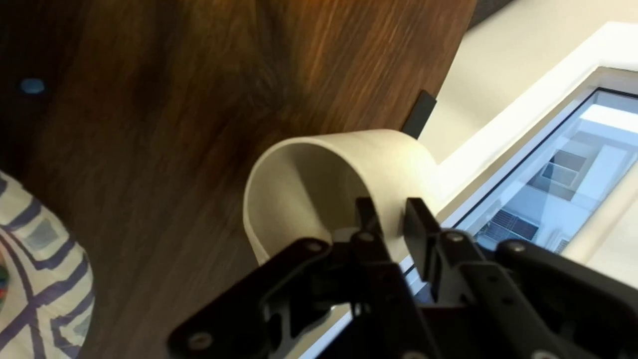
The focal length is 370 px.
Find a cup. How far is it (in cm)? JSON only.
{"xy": [302, 196], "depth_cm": 22.4}
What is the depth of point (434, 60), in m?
0.29
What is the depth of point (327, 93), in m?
0.23
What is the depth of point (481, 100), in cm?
87.9
